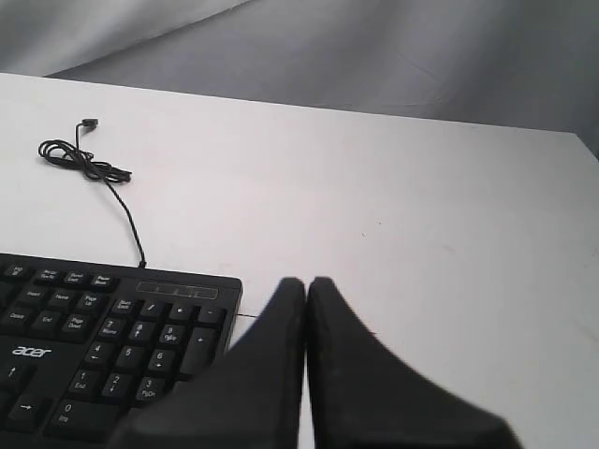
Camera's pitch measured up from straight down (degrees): 52 degrees
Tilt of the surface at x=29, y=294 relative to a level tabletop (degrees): 1 degree
